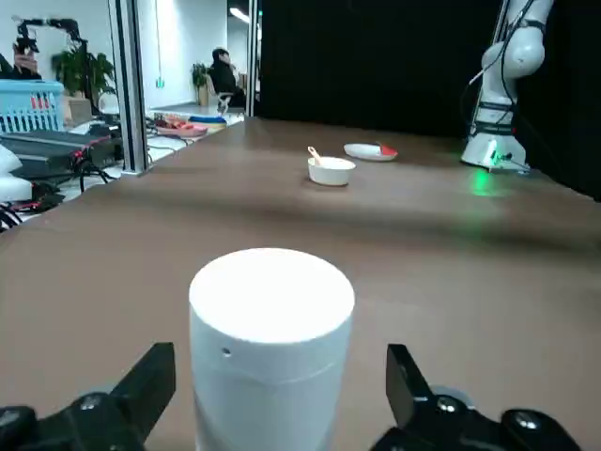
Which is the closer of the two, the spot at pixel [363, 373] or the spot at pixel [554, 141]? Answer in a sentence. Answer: Between the spot at pixel [363, 373] and the spot at pixel [554, 141], the lens is nearest to the spot at pixel [363, 373].
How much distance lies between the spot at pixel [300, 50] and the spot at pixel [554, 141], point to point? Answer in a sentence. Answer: The distance from the spot at pixel [300, 50] to the spot at pixel [554, 141] is 1.21 m.
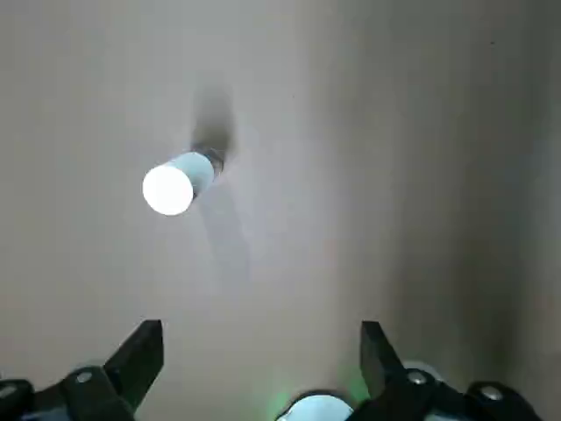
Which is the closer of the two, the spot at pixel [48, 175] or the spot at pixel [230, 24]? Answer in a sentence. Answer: Between the spot at pixel [48, 175] and the spot at pixel [230, 24], the lens is nearest to the spot at pixel [230, 24].
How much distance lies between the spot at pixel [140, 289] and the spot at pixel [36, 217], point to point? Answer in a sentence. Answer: The distance from the spot at pixel [140, 289] to the spot at pixel [36, 217] is 0.22 m.
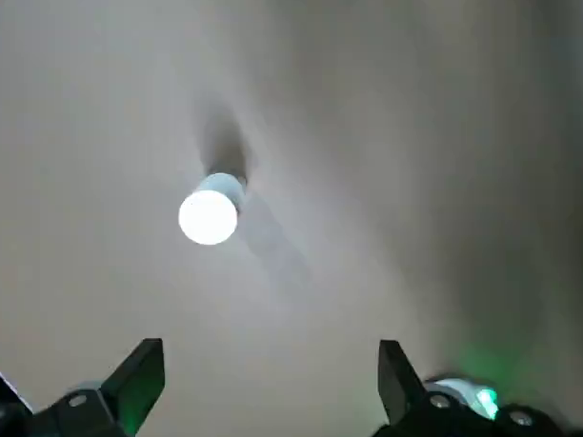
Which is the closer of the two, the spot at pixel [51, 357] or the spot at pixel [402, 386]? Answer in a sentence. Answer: Between the spot at pixel [51, 357] and the spot at pixel [402, 386], the lens is nearest to the spot at pixel [402, 386].
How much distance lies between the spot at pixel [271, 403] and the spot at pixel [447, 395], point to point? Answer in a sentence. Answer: The distance from the spot at pixel [271, 403] to the spot at pixel [447, 395] is 0.64 m.
